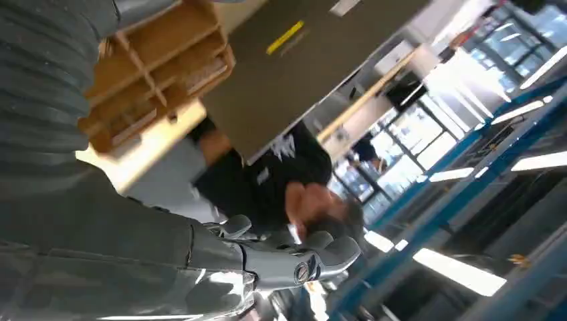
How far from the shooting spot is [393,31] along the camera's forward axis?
37.5cm

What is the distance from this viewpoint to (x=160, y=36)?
0.998ft

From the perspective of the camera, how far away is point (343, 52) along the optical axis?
0.393 m

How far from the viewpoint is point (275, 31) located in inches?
17.63

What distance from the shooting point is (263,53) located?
0.447m

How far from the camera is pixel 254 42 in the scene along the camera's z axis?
459 millimetres

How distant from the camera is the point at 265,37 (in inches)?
17.81

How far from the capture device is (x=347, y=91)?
2310 millimetres

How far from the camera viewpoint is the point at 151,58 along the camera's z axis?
29.9 cm
